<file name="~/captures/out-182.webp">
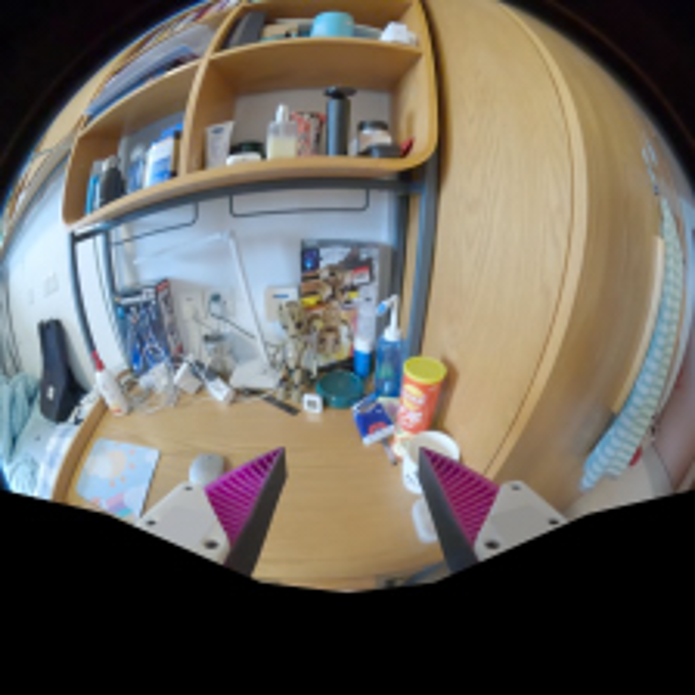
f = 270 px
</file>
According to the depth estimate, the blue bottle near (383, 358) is 25.4 inches from the camera.
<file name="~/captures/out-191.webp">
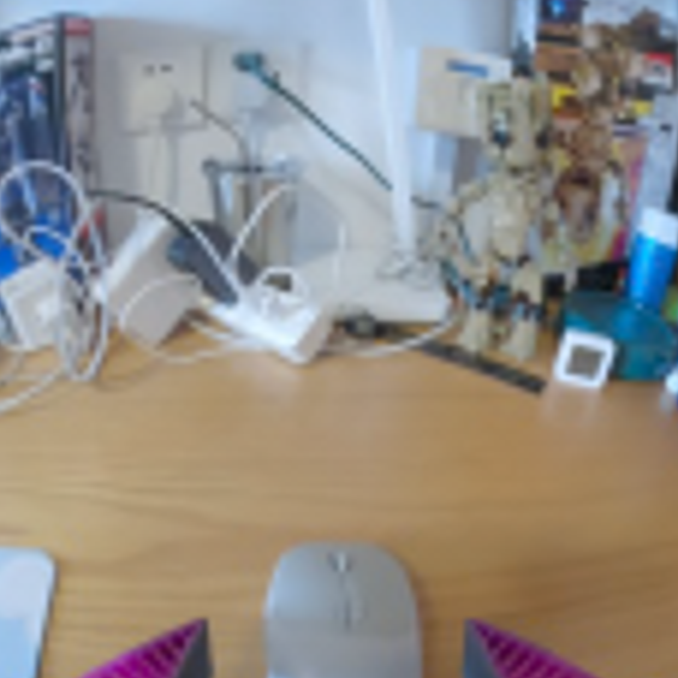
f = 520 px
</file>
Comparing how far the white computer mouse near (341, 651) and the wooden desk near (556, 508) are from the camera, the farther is the wooden desk.
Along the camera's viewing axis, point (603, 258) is 20.1 inches out.
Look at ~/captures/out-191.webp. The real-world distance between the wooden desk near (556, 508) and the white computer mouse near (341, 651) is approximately 6.9 inches.
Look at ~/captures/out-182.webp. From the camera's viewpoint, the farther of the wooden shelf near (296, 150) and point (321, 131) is point (321, 131).
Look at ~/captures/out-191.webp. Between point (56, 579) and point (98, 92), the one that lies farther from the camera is point (98, 92).
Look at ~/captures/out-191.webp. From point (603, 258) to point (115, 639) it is 21.8 inches.
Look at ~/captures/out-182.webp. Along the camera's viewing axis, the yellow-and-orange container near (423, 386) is 16.6 inches out.
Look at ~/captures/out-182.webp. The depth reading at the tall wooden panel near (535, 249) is 9.3 inches.
